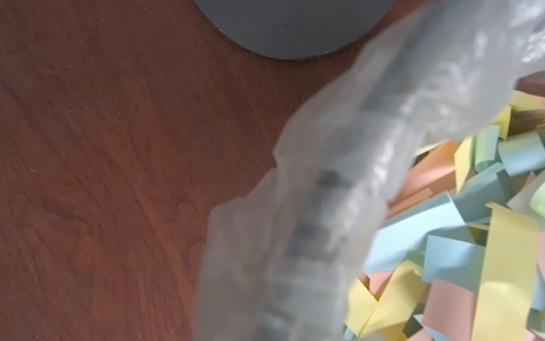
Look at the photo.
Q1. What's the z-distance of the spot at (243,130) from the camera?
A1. 12.1 inches

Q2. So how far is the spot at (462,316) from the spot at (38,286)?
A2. 12.4 inches

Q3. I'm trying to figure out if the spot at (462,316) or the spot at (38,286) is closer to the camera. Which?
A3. the spot at (462,316)

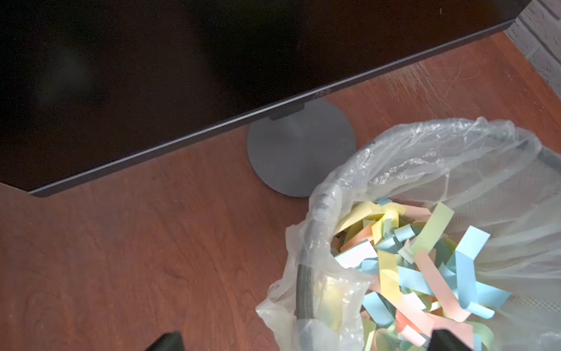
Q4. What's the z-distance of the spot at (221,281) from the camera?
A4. 15.5 inches

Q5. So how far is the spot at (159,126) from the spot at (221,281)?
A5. 9.3 inches

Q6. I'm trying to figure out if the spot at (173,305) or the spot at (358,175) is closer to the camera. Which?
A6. the spot at (358,175)

